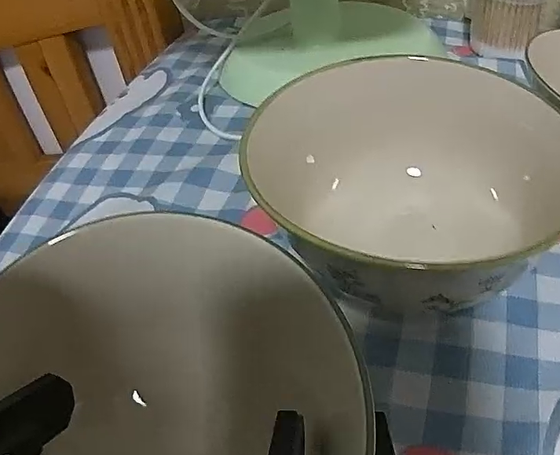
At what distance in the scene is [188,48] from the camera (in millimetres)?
414

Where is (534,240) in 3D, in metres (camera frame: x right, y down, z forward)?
(0.094, 0.002, 0.163)

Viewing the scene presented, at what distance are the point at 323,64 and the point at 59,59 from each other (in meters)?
0.373

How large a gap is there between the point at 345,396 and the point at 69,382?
0.320 feet

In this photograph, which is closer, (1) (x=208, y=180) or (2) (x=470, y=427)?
(2) (x=470, y=427)

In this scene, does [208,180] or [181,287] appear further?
[208,180]

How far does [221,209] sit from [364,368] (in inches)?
6.46

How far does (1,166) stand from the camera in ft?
2.337

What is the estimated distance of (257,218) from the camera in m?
0.244

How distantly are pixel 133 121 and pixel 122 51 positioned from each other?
196 mm

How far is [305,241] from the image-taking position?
136 millimetres

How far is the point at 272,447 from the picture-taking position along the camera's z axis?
94mm

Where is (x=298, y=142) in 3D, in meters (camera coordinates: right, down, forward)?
(0.007, -0.035, 0.195)

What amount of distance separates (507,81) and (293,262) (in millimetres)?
133

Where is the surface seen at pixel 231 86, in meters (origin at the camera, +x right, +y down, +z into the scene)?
(-0.036, -0.102, 0.339)

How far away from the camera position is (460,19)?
1.300ft

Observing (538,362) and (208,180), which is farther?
(208,180)

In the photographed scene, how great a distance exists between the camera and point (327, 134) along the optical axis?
20.4 cm

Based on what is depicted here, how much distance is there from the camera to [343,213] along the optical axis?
203 mm

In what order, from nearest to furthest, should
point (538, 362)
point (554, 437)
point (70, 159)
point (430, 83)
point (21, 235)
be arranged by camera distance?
1. point (554, 437)
2. point (538, 362)
3. point (430, 83)
4. point (21, 235)
5. point (70, 159)

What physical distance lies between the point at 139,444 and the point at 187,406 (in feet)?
0.072

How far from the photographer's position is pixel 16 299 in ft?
0.451

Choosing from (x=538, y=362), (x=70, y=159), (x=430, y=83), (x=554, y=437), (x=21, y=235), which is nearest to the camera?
(x=554, y=437)
